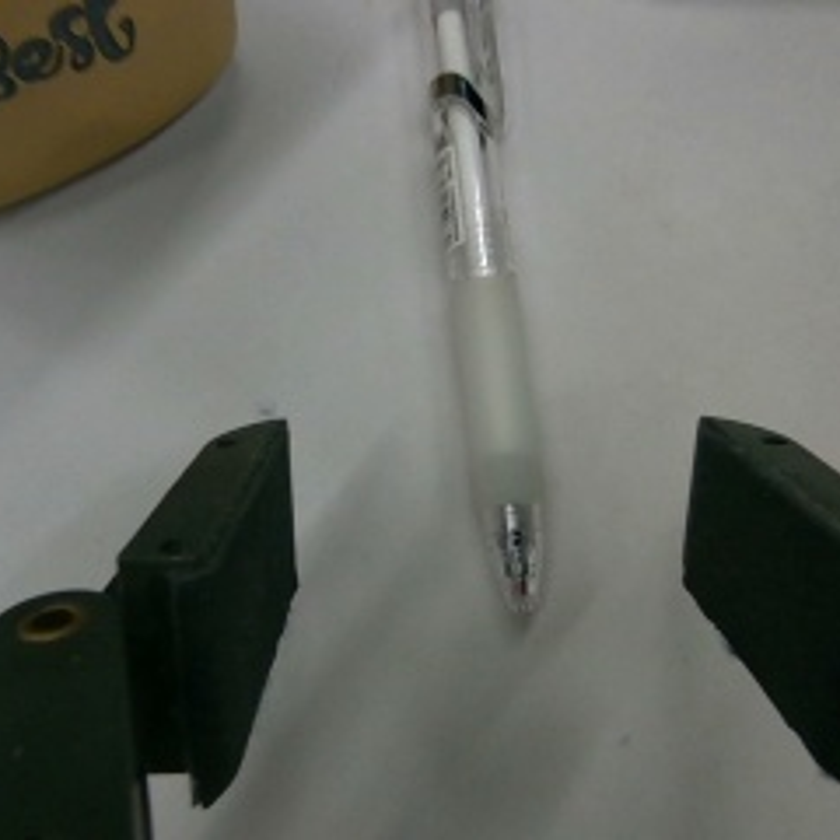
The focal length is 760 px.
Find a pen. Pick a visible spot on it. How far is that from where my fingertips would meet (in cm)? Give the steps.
Where the fingertips would meet: pixel (495, 471), depth ≈ 11.4 cm
Pen: pixel (488, 344), depth ≈ 13.4 cm
Ahead = object depth - fingertip depth = 13.4 - 11.4 = 2.0 cm
Right of the fingertips ≈ 0.1 cm
Down from the fingertips ≈ -2.1 cm
Total distance = √(ahead² + right² + down²) = √(2.0² + 0.1² + (-2.1)²) = 2.9 cm
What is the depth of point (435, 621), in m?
0.121
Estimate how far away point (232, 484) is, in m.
0.081
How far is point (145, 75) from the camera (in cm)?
12.9
